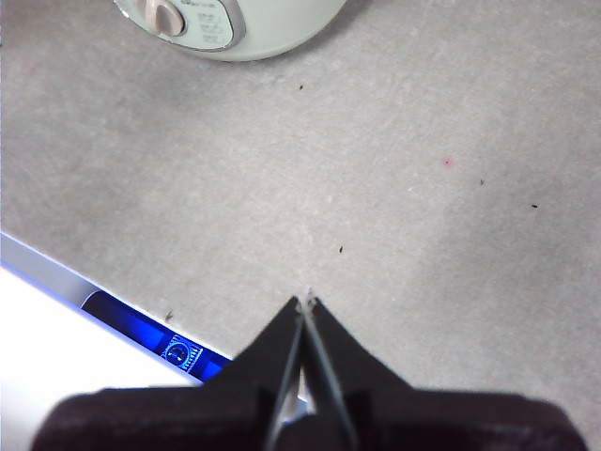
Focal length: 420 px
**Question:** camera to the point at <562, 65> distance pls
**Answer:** Roughly 0.430 meters from the viewpoint.

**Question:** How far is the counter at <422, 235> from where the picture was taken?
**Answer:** I'd say 0.393 meters.

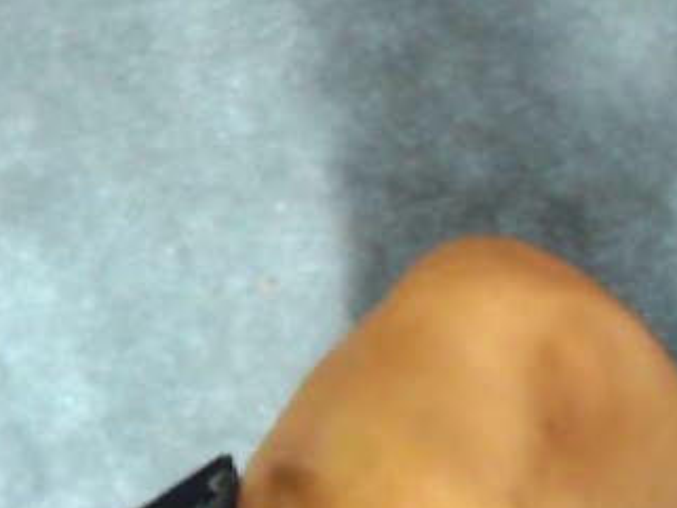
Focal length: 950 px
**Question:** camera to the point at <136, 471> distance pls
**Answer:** Roughly 0.191 meters from the viewpoint.

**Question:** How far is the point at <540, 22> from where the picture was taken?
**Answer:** I'd say 0.134 meters.

